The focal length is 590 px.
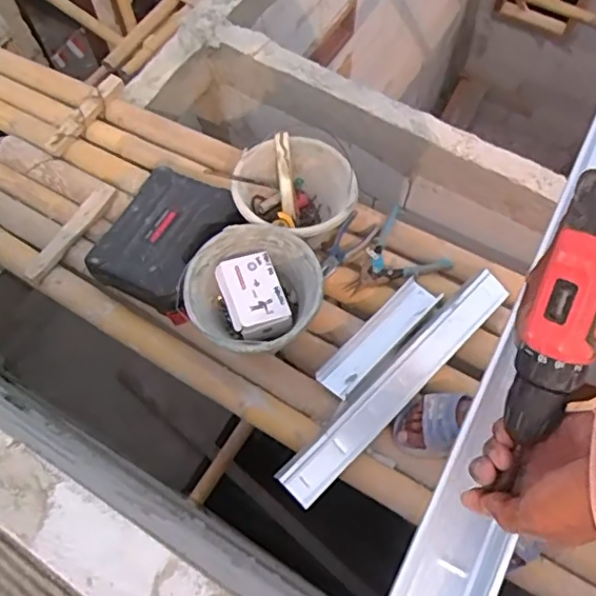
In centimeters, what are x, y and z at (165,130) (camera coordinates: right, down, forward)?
(-32.8, -41.7, 147.4)

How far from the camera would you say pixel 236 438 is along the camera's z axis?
2.426 m

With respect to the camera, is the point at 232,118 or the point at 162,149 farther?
the point at 232,118

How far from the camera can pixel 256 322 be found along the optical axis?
3.662 feet

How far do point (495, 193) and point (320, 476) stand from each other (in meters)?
0.881

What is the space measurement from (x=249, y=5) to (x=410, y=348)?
118.0 cm

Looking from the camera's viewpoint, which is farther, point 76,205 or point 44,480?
point 76,205

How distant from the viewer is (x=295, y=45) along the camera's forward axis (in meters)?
2.075

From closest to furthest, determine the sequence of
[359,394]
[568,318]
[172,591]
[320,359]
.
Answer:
[568,318], [172,591], [359,394], [320,359]

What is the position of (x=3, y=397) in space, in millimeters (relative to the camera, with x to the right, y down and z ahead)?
(-608, 205, 1225)

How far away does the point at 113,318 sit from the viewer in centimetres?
123.8

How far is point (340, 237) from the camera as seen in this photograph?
4.313 feet

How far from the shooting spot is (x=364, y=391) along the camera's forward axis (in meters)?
1.105

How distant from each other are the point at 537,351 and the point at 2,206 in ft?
4.283

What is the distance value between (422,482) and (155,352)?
23.06 inches

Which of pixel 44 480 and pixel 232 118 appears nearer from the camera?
pixel 44 480

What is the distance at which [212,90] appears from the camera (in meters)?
1.777

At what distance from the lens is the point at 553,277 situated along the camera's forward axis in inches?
14.61

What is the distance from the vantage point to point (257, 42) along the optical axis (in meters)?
1.649

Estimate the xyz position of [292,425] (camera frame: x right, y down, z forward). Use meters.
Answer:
(-0.011, 0.250, 1.159)

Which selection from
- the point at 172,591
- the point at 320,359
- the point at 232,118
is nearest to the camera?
the point at 172,591

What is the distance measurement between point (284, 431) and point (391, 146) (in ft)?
2.862

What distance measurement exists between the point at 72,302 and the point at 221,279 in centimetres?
36.2
